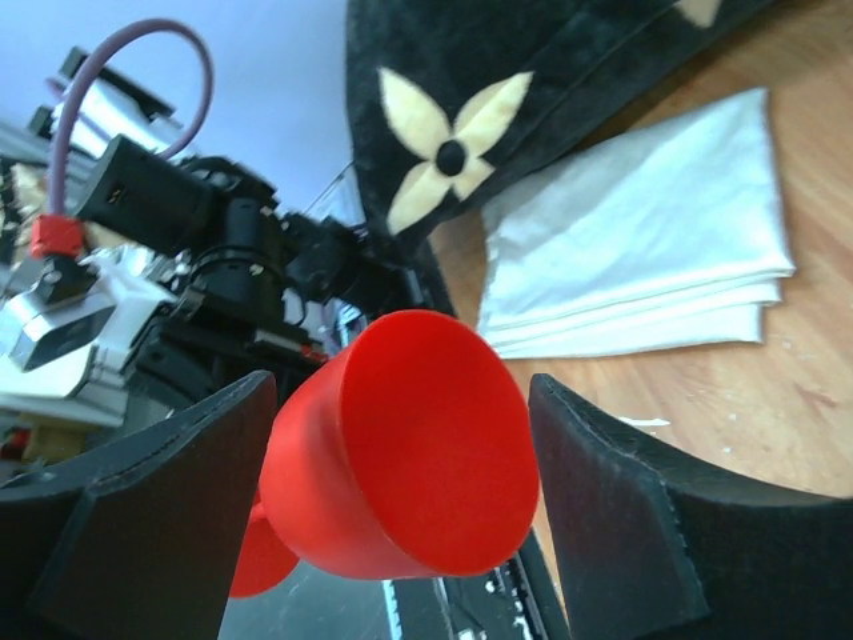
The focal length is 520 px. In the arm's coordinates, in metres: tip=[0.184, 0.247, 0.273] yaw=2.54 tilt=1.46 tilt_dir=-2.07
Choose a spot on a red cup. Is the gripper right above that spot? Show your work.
Red cup: at (401, 474)
Where the gripper would land: (441, 403)
Error right in the image ≈ -0.006 m
Error up in the image ≈ -0.023 m
Image right, in the arm's axes = (cos(yaw), sin(yaw)) = (cos(2.54), sin(2.54)) = (-0.824, 0.566)
Image up, in the arm's axes = (-sin(yaw), cos(yaw)) = (-0.566, -0.824)
Move = error right * image right + error up * image up = -0.006 * (-0.824, 0.566) + (-0.023) * (-0.566, -0.824) = (0.018, 0.016) m
Goal = tip + move = (0.184, 0.247) + (0.018, 0.016) = (0.202, 0.263) m
Length of the move = sqrt(0.018^2 + 0.016^2) = 0.024 m
Lined up (within 0.02 m)? 0.024 >= 0.02, so no
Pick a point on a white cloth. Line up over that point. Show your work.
White cloth: at (644, 243)
Where the gripper would land: (441, 403)
Error right in the image ≈ 0.021 m
Error up in the image ≈ 0.195 m
Image right, in the arm's axes = (cos(yaw), sin(yaw)) = (cos(2.54), sin(2.54)) = (-0.824, 0.566)
Image up, in the arm's axes = (-sin(yaw), cos(yaw)) = (-0.566, -0.824)
Move = error right * image right + error up * image up = 0.021 * (-0.824, 0.566) + 0.195 * (-0.566, -0.824) = (-0.128, -0.149) m
Goal = tip + move = (0.184, 0.247) + (-0.128, -0.149) = (0.056, 0.098) m
Length of the move = sqrt((-0.128)^2 + (-0.149)^2) = 0.196 m
Already lined up (within 0.02 m)? 0.196 >= 0.02, so no
